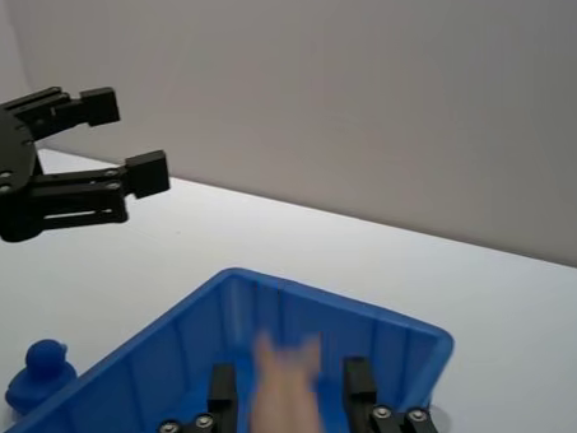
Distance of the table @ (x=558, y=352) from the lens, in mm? About 396 mm.
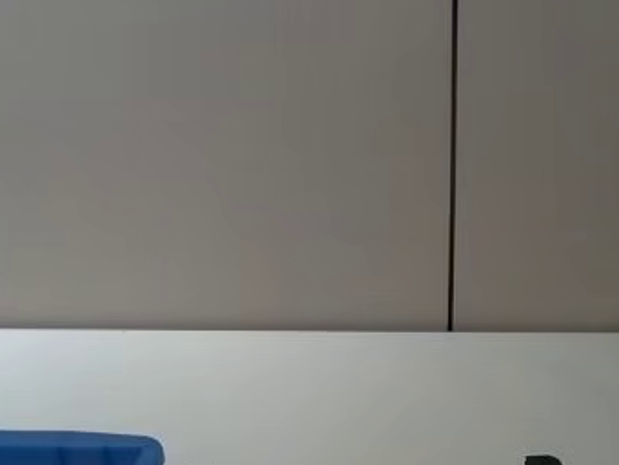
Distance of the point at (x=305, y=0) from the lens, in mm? About 532 mm.
